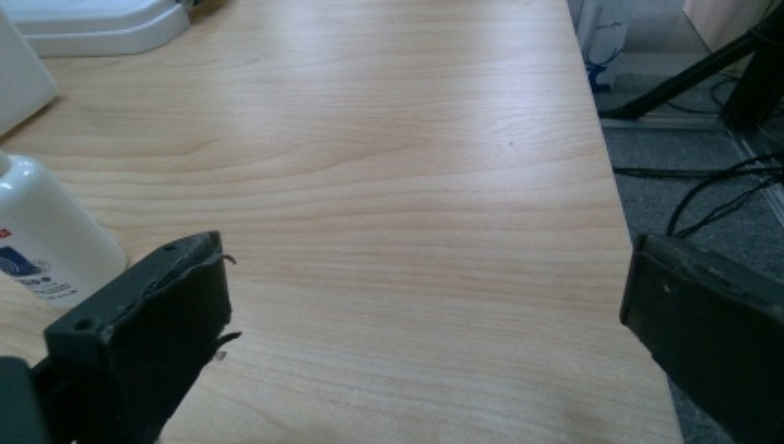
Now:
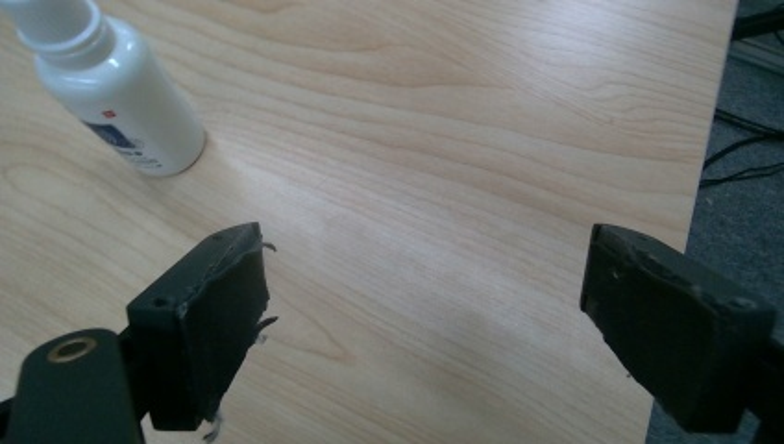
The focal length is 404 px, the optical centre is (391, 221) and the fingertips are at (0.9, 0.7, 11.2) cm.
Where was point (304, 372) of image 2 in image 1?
out of view
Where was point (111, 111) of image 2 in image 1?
[5, 230]
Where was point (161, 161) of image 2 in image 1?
[75, 285]
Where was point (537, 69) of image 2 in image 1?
[432, 127]
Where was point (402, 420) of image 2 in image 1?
out of view
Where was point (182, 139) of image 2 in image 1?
[94, 257]
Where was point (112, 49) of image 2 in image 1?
[4, 174]
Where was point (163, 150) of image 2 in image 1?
[75, 272]
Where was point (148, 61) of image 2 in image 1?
[47, 182]
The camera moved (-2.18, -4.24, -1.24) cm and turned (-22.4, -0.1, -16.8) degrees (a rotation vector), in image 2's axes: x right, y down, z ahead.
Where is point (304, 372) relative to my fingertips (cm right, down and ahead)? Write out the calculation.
Same point in image 1: out of view, so can't triangulate
Depth ≈ 13.3 cm
Right of the camera = (x - centre x) * depth / focal length = (304 - 391) * 13.3 / 404 = -2.9 cm
Down from the camera = (y - centre y) * depth / focal length = (372 - 221) * 13.3 / 404 = 5.0 cm
From the fingertips = (right, down, depth) - fingertips = (-2.9, 5.0, 13.3) - (0.9, 0.7, 11.2) = (-3.8, 4.3, 2.1) cm
Would closing now pinch that exact spot? no
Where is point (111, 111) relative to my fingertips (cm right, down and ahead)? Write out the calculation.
Same point in image 1: (5, 230)
Lens distortion: small
Corrected for the turn = (5, 230) rotated by (22.4, 0.1, 16.8) degrees = (-5, -66)
Parallax in y = -66 - 111 = -177 px
Pixels from centre = -66 - 221 = -287 px
Depth = (focal length * move down - pixels from centre * move ahead) / parallax = (404 * (-4.24) - (-287) * (-1.24)) / (-177) = (-1712.96 - 355.88) / (-177) = -2068.84 / (-177) = 11.7 cm
Right of the camera = (x - centre x) * depth / focal length = (111 - 391) * 11.7 / 404 = -8.1 cm
Down from the camera = (y - centre y) * depth / focal length = (111 - 221) * 11.7 / 404 = -3.2 cm
From the fingertips = (right, down, depth) - fingertips = (-8.1, -3.2, 11.7) - (0.9, 0.7, 11.2) = (-9.0, -3.9, 0.5) cm
Would closing now pinch that exact spot? no
